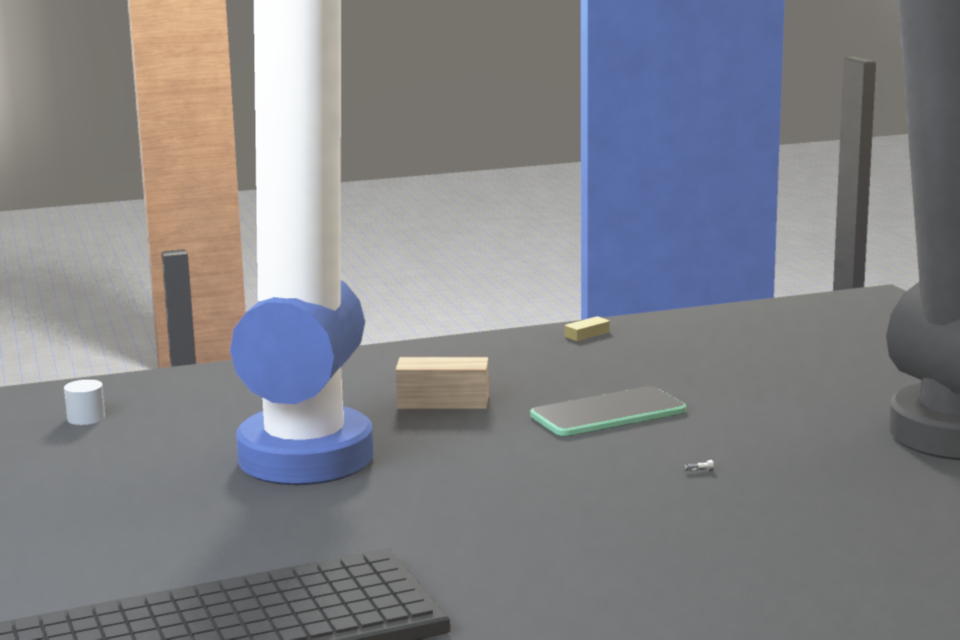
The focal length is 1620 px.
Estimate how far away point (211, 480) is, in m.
1.461
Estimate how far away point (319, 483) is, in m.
1.449
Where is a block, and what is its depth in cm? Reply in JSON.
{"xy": [587, 328], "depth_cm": 183.3}
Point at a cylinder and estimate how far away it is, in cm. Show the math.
Location: (84, 402)
Opposite edges: (82, 380), (86, 423)
Size in the image = sqrt((86 - 82)^2 + (423 - 380)^2) = 43 px
Actual size ≈ 4.4 cm
Distance = focal length * actual size / size in the image = 1620 * 4.4 / 43 = 165.8 cm
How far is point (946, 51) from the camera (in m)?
1.362
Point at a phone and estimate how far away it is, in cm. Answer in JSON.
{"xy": [607, 411], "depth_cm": 158.7}
